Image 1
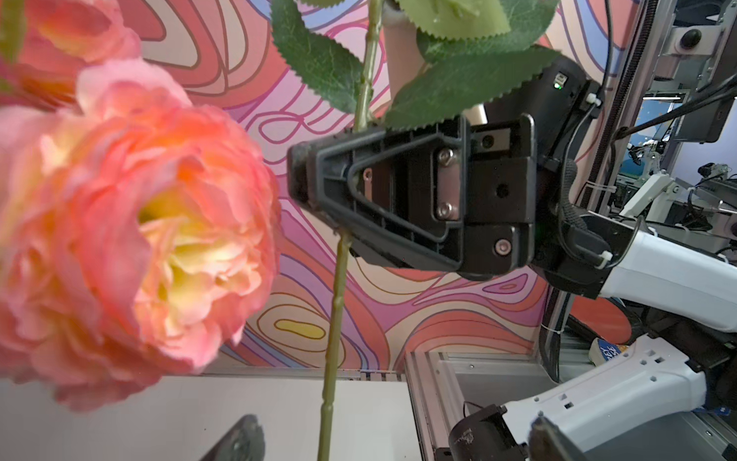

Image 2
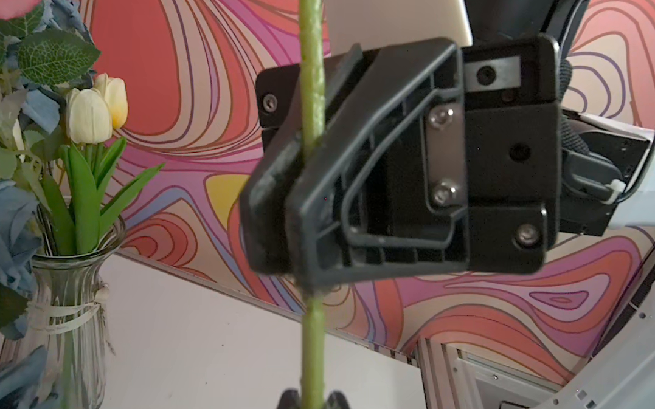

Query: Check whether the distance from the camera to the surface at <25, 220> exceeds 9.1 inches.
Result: No
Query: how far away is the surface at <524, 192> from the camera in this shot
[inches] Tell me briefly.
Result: Depth: 5.3 inches.
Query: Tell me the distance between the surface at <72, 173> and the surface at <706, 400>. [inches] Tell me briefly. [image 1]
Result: Straight line: 19.5 inches.
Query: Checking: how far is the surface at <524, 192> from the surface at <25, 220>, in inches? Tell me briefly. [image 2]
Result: Estimated: 8.1 inches.
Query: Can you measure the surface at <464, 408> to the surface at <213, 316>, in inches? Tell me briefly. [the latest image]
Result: Roughly 15.8 inches in a straight line.
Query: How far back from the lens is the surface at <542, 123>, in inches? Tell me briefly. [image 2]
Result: Estimated at 5.1 inches.
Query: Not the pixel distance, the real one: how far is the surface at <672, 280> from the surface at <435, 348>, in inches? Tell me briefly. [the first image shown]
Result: My estimate is 18.0 inches.
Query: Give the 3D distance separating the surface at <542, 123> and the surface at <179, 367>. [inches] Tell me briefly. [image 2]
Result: Best guess: 20.5 inches.
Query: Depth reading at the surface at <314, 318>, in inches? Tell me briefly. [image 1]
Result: The surface at <314, 318> sits about 24.8 inches away.
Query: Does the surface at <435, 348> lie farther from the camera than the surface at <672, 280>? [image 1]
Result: Yes
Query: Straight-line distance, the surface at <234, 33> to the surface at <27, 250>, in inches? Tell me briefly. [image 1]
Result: Around 19.4 inches.
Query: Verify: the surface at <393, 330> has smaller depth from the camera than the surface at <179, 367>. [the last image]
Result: No
